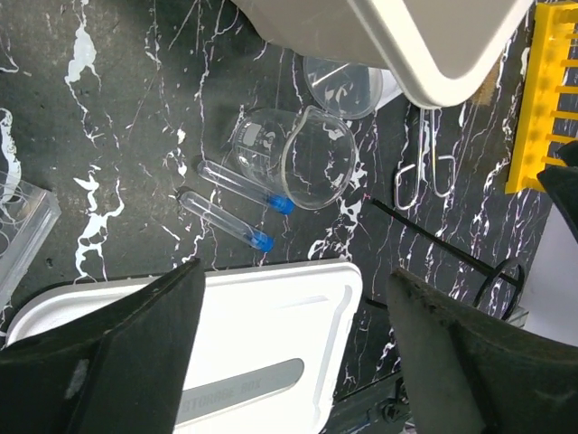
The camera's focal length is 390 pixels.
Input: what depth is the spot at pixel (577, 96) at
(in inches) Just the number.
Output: 22.7
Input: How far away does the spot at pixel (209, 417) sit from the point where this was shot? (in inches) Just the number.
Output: 12.9
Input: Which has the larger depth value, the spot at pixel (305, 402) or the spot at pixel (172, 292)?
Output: spot at pixel (305, 402)
